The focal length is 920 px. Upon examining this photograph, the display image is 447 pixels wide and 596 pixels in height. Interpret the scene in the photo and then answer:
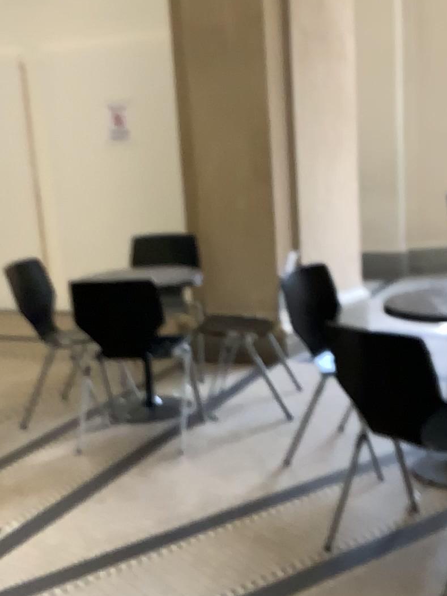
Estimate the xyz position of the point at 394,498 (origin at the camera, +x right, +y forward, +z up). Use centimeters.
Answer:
(66, 348, -77)

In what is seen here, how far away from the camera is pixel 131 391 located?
4.89m

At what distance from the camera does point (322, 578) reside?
2.90 meters

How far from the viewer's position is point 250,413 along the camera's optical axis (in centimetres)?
463

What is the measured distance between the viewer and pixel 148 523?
136 inches

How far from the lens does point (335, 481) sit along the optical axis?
3706 mm

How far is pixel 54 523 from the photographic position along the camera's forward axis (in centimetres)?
350

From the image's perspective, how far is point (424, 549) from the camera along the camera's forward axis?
3.07 m

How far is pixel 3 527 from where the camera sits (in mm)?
3484

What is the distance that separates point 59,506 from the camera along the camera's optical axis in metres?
3.66
